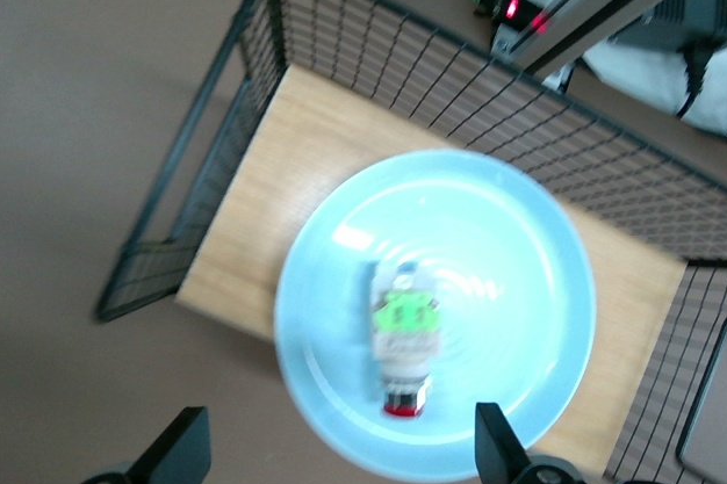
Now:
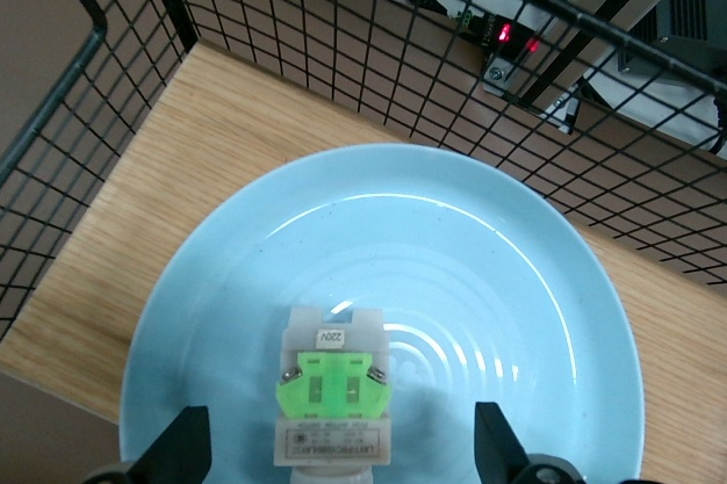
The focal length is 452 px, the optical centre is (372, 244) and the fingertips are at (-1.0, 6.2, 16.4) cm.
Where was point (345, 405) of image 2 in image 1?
[416, 323]
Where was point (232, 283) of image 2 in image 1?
[331, 247]
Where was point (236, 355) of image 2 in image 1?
[336, 293]
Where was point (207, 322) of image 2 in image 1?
[317, 272]
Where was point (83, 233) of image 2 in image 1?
[227, 211]
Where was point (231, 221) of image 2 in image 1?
[332, 206]
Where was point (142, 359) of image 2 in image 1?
[284, 297]
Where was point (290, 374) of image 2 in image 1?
[380, 305]
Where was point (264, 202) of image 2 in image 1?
[352, 192]
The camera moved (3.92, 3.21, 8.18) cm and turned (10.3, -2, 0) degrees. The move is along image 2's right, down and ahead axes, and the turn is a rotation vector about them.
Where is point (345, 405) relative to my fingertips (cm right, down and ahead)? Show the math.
Same point in image 1: (416, 323)
Lens distortion: small
Corrected for the turn = (416, 323) rotated by (-10.3, 2, 0) degrees = (435, 411)
Disparity in x = 435 - 345 = 90 px
Pixels from centre = 435 - 372 = 63 px
Depth = (focal length * move right - pixels from centre * move ahead) / disparity = (452 * 3.92 - 63 * 8.18) / 90 = (1771.84 - 515.34) / 90 = 1256.5 / 90 = 14.0 cm
Right of the camera = (x - centre x) * depth / focal length = (345 - 372) * 14.0 / 452 = -0.8 cm
Down from the camera = (y - centre y) * depth / focal length = (405 - 244) * 14.0 / 452 = 5.0 cm
From the fingertips = (right, down, depth) - fingertips = (-0.8, 5.0, 14.0) - (-1.0, 6.2, 16.4) = (0.2, -1.2, -2.4) cm
Between the fingers? maybe
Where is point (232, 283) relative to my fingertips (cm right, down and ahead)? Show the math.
Same point in image 1: (331, 247)
Lens distortion: small
Corrected for the turn = (331, 247) rotated by (-10.3, 2, 0) degrees = (346, 329)
Disparity in x = 346 - 232 = 114 px
Pixels from centre = 346 - 372 = -26 px
Depth = (focal length * move right - pixels from centre * move ahead) / disparity = (452 * 3.92 - (-26) * 8.18) / 114 = (1771.84 - (-212.68)) / 114 = 1984.52 / 114 = 17.4 cm
Right of the camera = (x - centre x) * depth / focal length = (232 - 372) * 17.4 / 452 = -5.4 cm
Down from the camera = (y - centre y) * depth / focal length = (283 - 244) * 17.4 / 452 = 1.5 cm
From the fingertips = (right, down, depth) - fingertips = (-5.4, 1.5, 17.4) - (-1.0, 6.2, 16.4) = (-4.4, -4.7, 1.0) cm
Between the fingers? no
